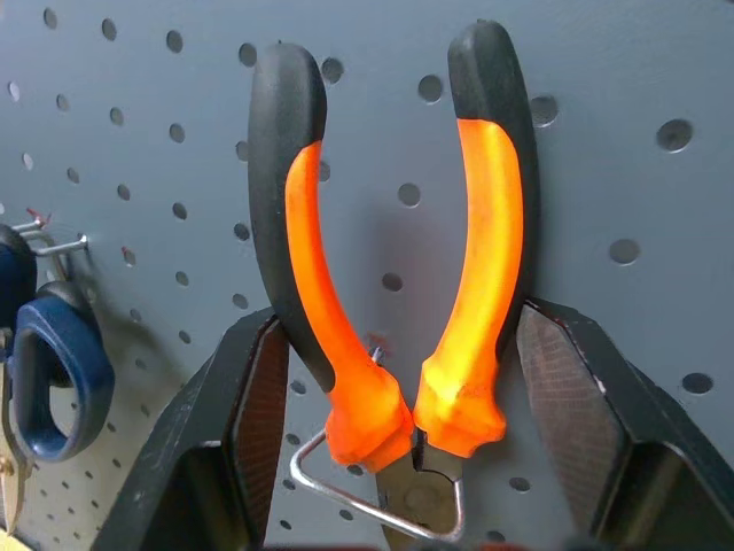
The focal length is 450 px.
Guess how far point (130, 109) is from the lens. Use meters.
0.133 m.
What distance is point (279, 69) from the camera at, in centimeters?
7.6 cm.
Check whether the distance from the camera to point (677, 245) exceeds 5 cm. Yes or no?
Yes.
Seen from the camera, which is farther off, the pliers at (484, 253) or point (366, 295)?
Point (366, 295).
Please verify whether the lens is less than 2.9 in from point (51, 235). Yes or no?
No.
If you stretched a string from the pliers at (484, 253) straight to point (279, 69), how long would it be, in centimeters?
5.1 cm.
